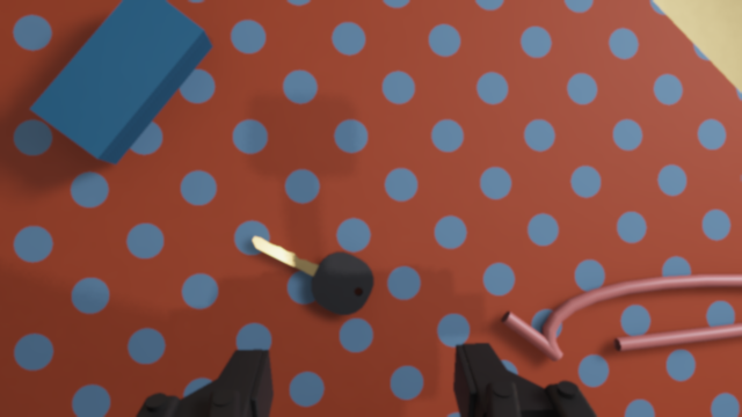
Where does the block located at 123,77 lie vertically with respect to the gripper's line of approach, according to the wrist camera? Use a full sentence.
In the eye-in-hand camera, the up/down gap between the gripper's aim and the block located at 123,77 is 6.5 cm up.
The spot at pixel 140,191 - up or down from the gripper's centerline in the wrist image? Use a full sentence.
For pointing at the spot at pixel 140,191, the required shift in the wrist image is up.
What's the along-axis gap between the gripper tips and the key located at 331,278? Use a full sentence.
To be level with the key located at 331,278, the gripper must still advance 9.3 cm.
how far do the fingers have to go forward to get to the block located at 123,77
Use a full sentence.
For the fingertips to be even with the block located at 123,77, the arm must advance 10.5 cm.
